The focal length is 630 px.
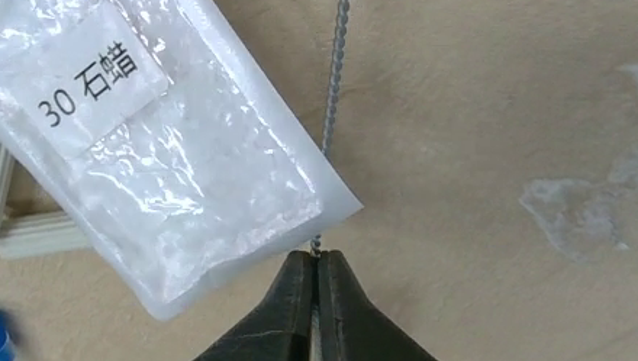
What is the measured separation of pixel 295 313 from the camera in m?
0.100

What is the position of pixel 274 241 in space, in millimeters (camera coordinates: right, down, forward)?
(-9, 13, 133)

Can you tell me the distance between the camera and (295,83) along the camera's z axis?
14.5cm

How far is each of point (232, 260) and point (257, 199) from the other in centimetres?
1.5

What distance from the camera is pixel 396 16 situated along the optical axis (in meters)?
0.137

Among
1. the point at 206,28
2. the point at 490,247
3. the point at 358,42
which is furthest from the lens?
the point at 490,247

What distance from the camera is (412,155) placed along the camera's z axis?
0.155 meters

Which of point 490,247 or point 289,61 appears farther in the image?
point 490,247

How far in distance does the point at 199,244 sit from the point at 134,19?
0.155 ft

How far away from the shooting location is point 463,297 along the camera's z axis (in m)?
0.181

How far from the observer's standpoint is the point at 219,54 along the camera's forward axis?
0.120 m

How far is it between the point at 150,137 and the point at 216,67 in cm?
2.0

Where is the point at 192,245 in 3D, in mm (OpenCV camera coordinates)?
(-27, 14, 134)

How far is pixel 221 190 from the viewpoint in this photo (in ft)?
0.425

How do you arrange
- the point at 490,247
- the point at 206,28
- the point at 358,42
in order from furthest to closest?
1. the point at 490,247
2. the point at 358,42
3. the point at 206,28

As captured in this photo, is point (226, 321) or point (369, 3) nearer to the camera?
point (369, 3)

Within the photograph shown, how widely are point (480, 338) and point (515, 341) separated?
0.036 ft

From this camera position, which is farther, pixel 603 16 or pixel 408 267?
pixel 408 267

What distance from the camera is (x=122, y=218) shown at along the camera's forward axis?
0.133 m

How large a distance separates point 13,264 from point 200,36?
0.314 feet

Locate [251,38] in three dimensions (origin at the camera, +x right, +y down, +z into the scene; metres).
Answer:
(-0.015, -0.031, 0.139)

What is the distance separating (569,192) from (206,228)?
0.093 m

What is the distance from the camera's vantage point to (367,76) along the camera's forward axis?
5.68 inches
